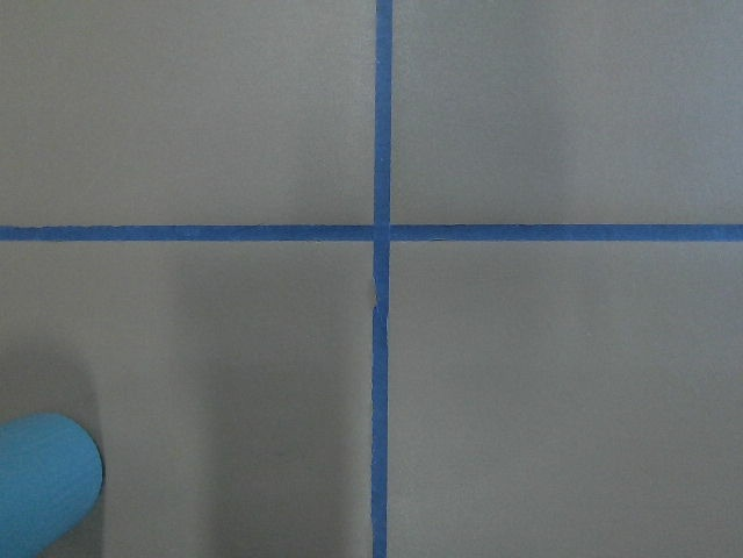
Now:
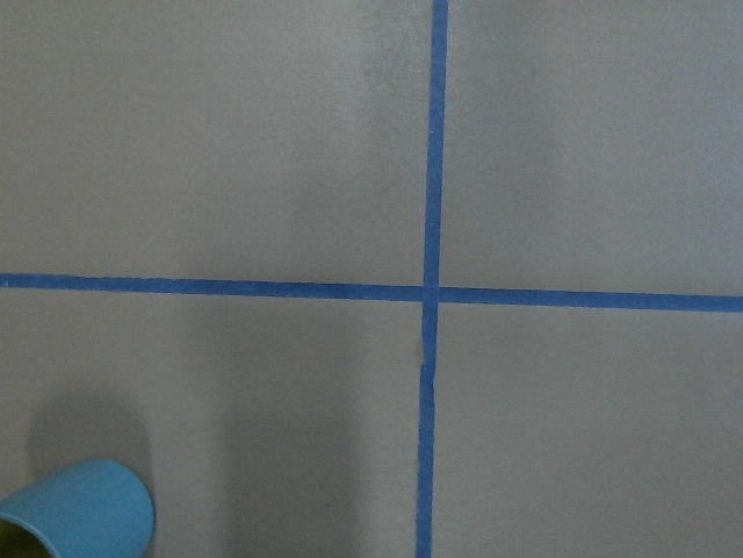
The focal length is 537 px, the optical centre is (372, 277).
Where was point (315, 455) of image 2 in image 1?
[266, 402]
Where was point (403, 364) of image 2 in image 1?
[355, 306]
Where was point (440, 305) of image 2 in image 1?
[392, 243]
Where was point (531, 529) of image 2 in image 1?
[490, 472]
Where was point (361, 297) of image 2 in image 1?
[310, 238]
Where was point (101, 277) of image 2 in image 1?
[41, 225]
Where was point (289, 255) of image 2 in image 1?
[234, 196]
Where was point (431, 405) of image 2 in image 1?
[384, 347]
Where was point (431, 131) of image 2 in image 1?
[378, 62]
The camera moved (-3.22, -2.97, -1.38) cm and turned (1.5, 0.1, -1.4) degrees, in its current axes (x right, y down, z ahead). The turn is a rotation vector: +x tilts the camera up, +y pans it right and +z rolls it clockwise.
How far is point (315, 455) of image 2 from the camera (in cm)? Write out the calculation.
In image 1: (266, 402)
Lens distortion: small
Corrected for the turn = (266, 402) rotated by (-1.5, -0.1, 1.4) degrees = (261, 414)
Disparity in x = 261 - 315 = -54 px
Pixels from centre = 261 - 372 = -111 px
Depth = (focal length * move right - pixels from centre * move ahead) / disparity = (537 * (-3.22) - (-111) * (-1.38)) / (-54) = (-1729.14 - 153.18) / (-54) = -1882.32 / (-54) = 34.9 cm
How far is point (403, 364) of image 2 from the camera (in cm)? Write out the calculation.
In image 1: (355, 306)
Lens distortion: small
Corrected for the turn = (355, 306) rotated by (-1.5, -0.1, 1.4) degrees = (353, 320)
Disparity in x = 353 - 403 = -50 px
Pixels from centre = 353 - 372 = -19 px
Depth = (focal length * move right - pixels from centre * move ahead) / disparity = (537 * (-3.22) - (-19) * (-1.38)) / (-50) = (-1729.14 - 26.22) / (-50) = -1755.36 / (-50) = 35.1 cm
